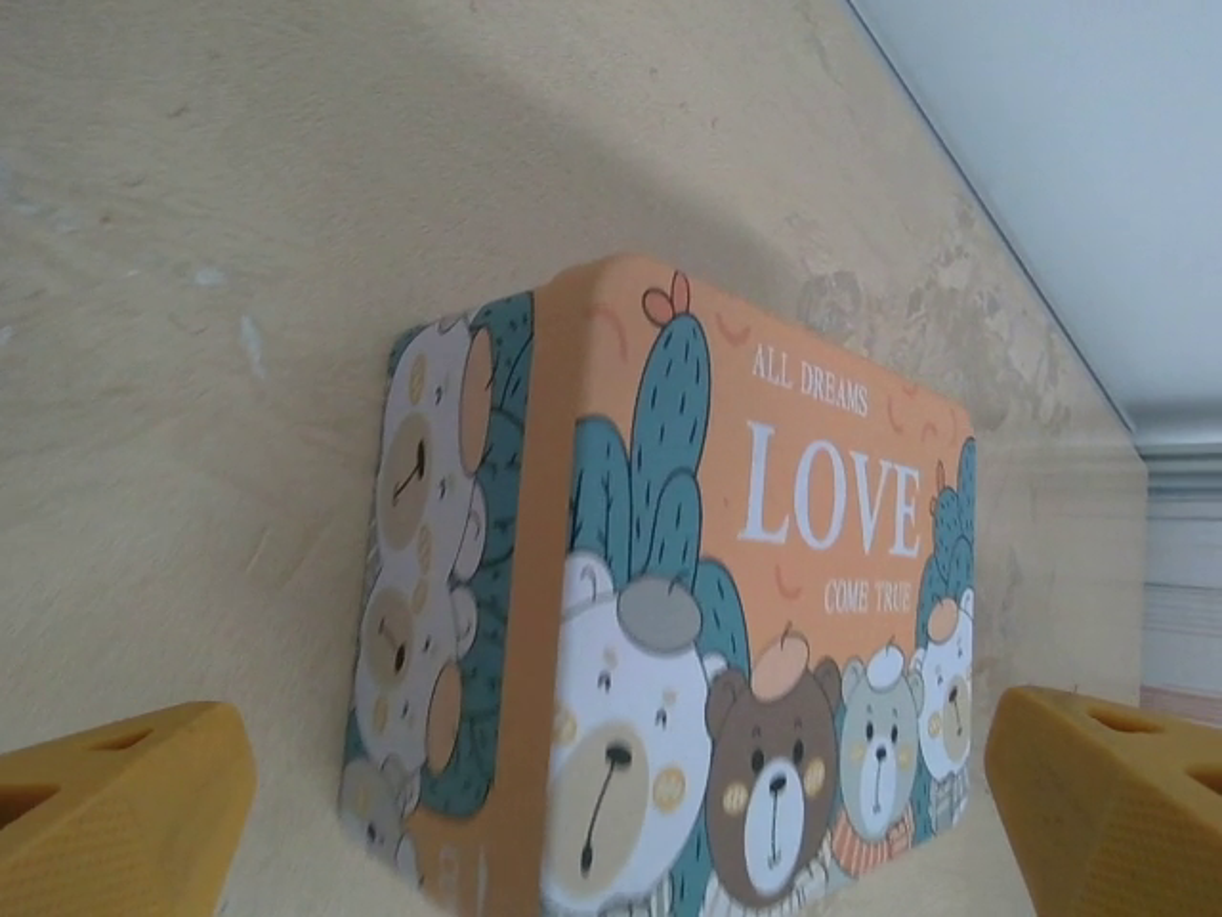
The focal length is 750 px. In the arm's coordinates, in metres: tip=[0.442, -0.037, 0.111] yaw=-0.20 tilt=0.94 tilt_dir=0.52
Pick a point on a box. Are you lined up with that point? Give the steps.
Box: at (745, 631)
Going straight down, the gripper lands at: (301, 651)
Gap right in the image: about 0.060 m
Gap up in the image: about 0.005 m
Image right, in the arm's axes = (cos(yaw), sin(yaw)) = (cos(-0.20), sin(-0.20)) = (0.980, -0.199)
Image up, in the arm's axes = (-sin(yaw), cos(yaw)) = (0.199, 0.980)
Move = gap right * image right + gap up * image up = 0.060 * (0.980, -0.199) + 0.005 * (0.199, 0.980) = (0.060, -0.007) m
Target = tip + move = (0.442, -0.037) + (0.060, -0.007) = (0.502, -0.044) m
Distance to move = sqrt(0.060^2 + (-0.007)^2) = 0.060 m
Lined up (within 0.02 m)? 0.060 >= 0.02, so no
